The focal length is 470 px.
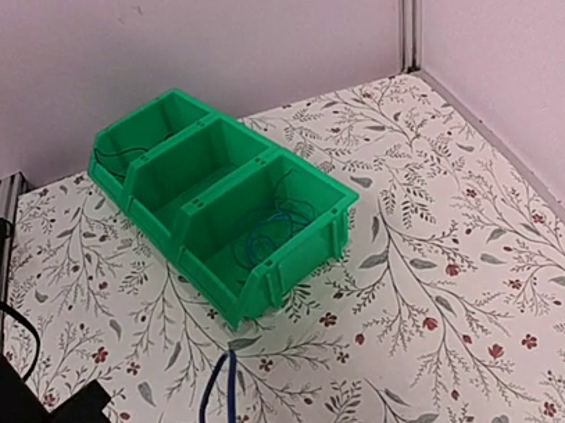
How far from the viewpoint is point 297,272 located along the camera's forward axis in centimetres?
49.3

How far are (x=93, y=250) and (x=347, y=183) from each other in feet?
1.131

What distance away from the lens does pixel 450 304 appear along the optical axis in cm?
47.0

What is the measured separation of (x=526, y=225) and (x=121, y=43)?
2.036 ft

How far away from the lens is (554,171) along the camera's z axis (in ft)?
1.850

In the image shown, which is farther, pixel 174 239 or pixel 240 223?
pixel 240 223

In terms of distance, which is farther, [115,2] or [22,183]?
[22,183]

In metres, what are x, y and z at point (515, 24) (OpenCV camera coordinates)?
(0.307, -0.245, 0.538)

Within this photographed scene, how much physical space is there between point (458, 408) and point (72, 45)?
0.691 m

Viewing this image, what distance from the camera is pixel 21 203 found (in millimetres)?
683

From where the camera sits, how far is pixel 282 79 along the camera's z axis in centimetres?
80.1

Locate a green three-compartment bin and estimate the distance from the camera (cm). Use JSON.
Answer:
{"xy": [174, 157], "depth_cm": 59.4}

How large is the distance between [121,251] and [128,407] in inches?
8.51

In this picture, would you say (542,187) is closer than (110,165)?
Yes

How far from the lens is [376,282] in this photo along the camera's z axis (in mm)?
501

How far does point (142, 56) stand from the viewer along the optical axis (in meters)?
0.692

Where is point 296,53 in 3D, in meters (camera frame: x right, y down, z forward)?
(0.027, -0.268, 0.776)

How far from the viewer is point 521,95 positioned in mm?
582
